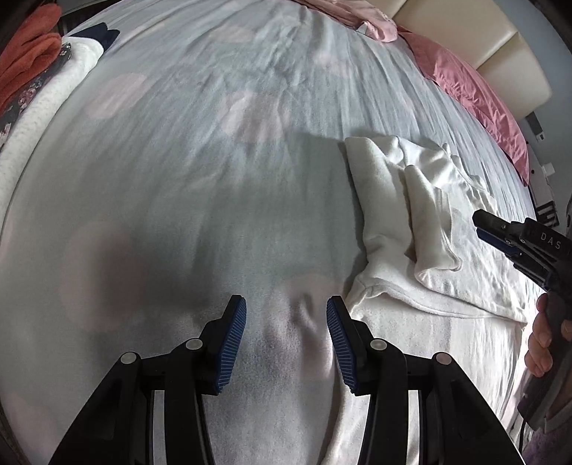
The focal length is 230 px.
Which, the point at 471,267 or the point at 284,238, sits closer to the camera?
the point at 284,238

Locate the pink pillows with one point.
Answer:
(470, 90)

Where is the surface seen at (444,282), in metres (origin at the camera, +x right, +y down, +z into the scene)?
(0.153, 0.046, 0.177)

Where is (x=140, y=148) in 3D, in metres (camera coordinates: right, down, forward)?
(-0.112, -0.066, 0.142)

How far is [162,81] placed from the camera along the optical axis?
16.9 centimetres

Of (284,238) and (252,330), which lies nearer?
(252,330)

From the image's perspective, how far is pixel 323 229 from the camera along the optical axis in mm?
166

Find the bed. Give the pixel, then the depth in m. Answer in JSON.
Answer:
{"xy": [196, 168], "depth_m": 0.152}

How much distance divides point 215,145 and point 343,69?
243mm

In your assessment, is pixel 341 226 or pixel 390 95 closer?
pixel 341 226

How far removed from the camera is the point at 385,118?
0.25 metres

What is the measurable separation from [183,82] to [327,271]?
0.724 ft

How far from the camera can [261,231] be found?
0.495 ft

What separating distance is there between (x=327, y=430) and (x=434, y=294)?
0.15m

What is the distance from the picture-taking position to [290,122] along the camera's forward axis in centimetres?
19.3

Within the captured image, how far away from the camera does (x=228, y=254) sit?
0.14 metres

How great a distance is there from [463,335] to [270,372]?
0.22 metres

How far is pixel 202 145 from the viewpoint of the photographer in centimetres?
15.9

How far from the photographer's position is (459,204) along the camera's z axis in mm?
248

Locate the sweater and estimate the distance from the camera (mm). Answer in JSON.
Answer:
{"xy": [397, 198], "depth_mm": 173}
